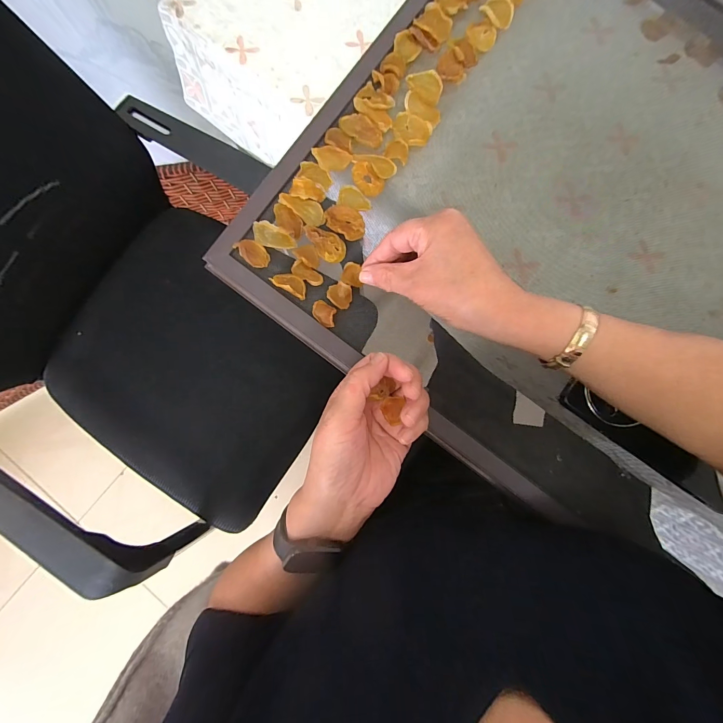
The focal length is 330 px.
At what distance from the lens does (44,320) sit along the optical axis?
1.950 feet

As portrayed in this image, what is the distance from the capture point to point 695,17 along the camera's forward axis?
322 mm

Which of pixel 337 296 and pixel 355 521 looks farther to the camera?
pixel 337 296

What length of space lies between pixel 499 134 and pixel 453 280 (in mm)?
207

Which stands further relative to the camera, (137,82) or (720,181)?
(137,82)

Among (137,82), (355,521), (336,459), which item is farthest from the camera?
(137,82)

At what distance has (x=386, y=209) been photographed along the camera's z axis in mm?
357

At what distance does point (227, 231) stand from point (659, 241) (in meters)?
0.40

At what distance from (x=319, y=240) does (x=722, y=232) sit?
37.7 cm

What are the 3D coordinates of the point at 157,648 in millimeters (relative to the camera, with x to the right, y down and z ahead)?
(-205, 288, 334)

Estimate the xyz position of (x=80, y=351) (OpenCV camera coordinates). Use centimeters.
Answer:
(-51.6, -1.9, 60.9)

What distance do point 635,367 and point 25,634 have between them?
1847 millimetres

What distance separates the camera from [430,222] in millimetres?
233

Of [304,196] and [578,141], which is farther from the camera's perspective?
[578,141]

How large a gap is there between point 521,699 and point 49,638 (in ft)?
5.83

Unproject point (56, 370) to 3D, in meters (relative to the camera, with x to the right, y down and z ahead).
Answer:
(-0.552, 0.015, 0.600)

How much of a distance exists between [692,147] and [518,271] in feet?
0.71

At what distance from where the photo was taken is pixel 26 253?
1.834 feet

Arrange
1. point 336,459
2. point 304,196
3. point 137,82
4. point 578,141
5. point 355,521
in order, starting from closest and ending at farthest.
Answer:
point 336,459
point 355,521
point 304,196
point 578,141
point 137,82

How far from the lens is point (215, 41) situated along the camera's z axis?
333 mm

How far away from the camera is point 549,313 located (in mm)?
216

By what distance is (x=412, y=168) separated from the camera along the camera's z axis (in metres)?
0.32

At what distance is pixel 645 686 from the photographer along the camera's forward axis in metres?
0.25
